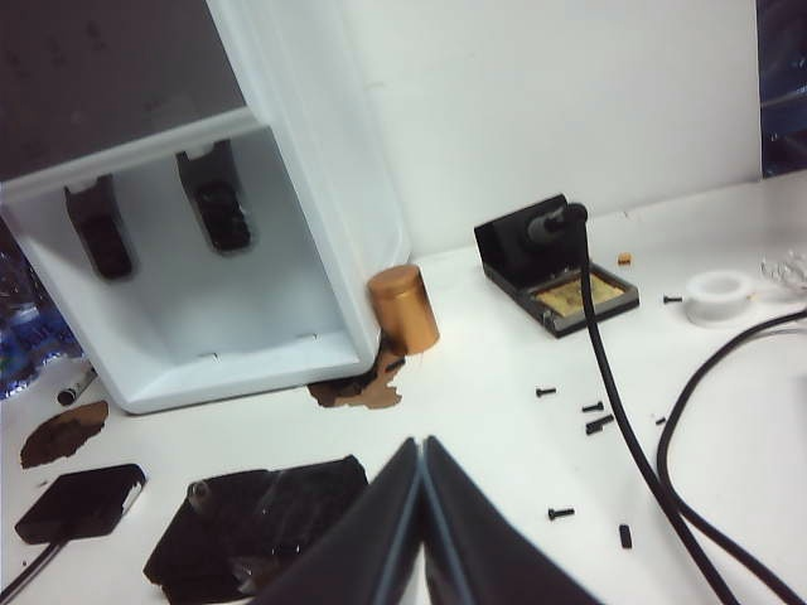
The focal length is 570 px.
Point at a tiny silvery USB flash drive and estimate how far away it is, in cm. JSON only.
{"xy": [197, 490], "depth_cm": 34.5}
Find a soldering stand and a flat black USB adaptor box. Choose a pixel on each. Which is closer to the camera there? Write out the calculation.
Soldering stand: at (555, 266), depth ≈ 49.4 cm
Flat black USB adaptor box: at (77, 501), depth ≈ 39.4 cm
Comparison: 39.4 < 49.4
Answer: flat black USB adaptor box
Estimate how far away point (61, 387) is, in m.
0.637
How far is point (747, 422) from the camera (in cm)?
31.7
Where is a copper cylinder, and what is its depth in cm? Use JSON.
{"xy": [405, 309], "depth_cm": 46.1}
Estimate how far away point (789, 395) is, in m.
0.325
